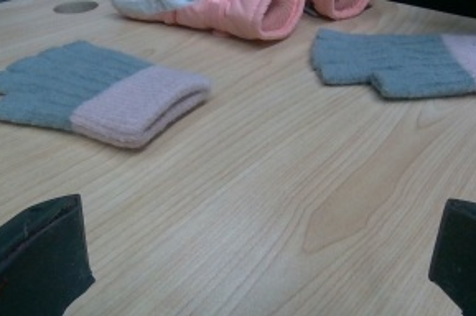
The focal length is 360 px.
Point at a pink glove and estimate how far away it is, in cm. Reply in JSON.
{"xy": [256, 20], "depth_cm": 29.2}
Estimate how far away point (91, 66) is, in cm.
26.8
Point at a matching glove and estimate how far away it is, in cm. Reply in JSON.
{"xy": [83, 89], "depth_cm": 24.1}
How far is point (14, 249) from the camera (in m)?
0.064
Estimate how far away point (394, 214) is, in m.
0.169
